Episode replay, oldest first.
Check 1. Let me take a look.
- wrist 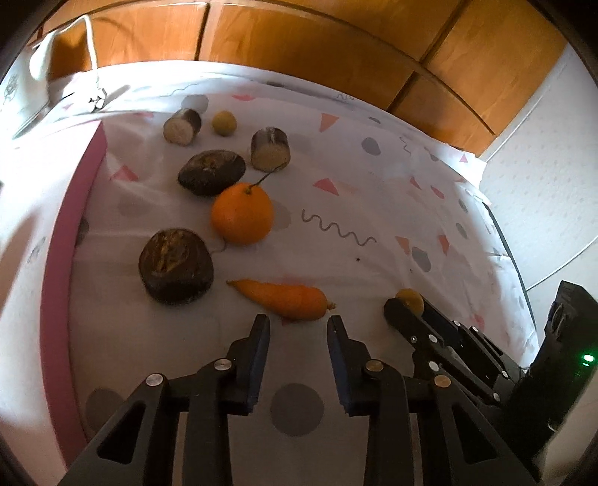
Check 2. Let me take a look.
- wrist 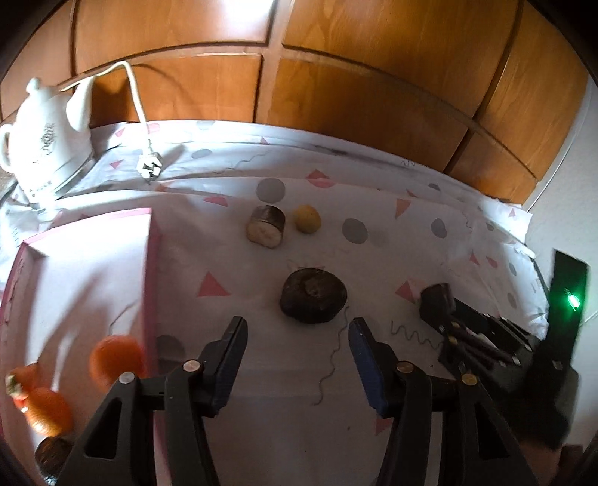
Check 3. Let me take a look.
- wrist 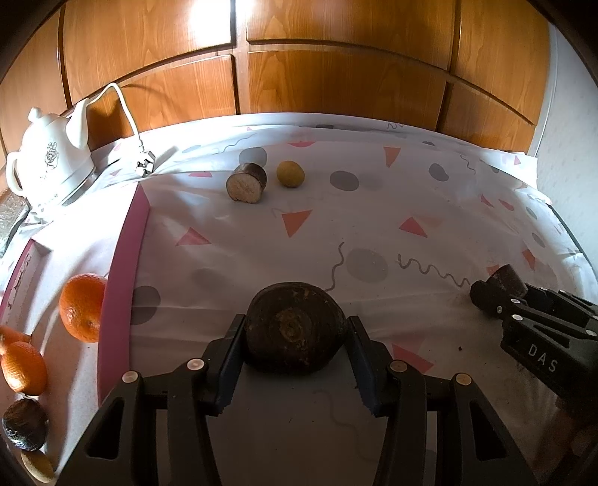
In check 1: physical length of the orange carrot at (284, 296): 5.8 cm
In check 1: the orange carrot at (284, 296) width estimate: 1.9 cm
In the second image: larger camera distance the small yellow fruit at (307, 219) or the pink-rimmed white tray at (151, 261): The small yellow fruit
